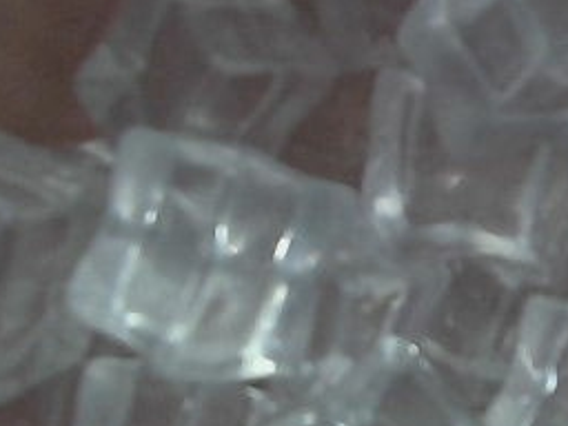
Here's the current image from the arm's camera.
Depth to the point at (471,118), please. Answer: 5 inches.
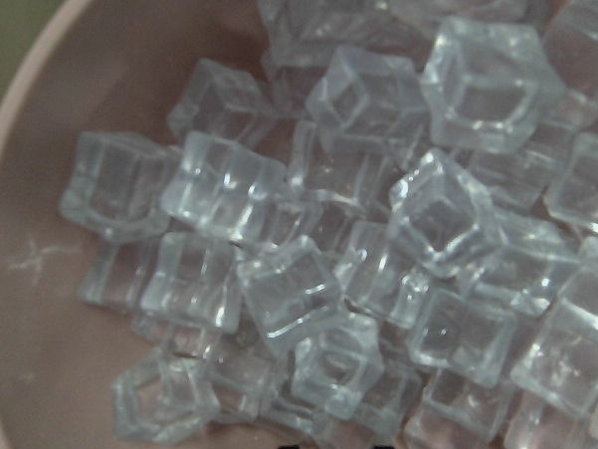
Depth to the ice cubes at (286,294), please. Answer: 5 inches.
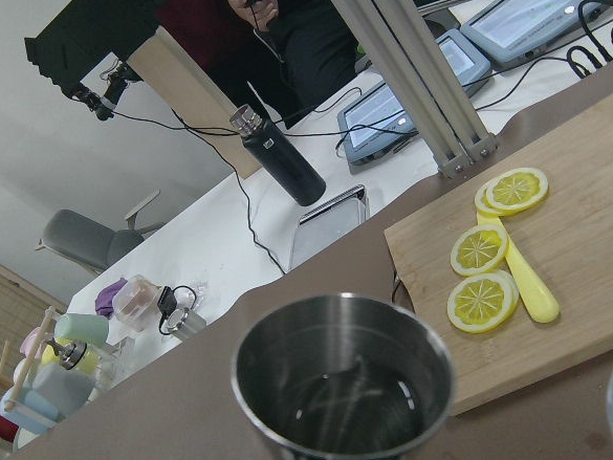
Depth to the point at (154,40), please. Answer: 41 inches.
